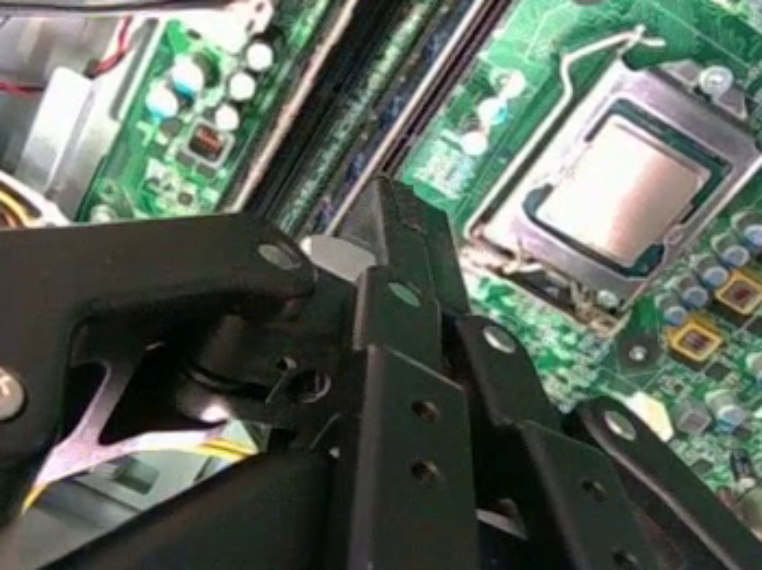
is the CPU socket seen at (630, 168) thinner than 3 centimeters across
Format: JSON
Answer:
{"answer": false}
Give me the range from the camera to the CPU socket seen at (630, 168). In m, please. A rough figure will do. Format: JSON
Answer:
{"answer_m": 0.21}
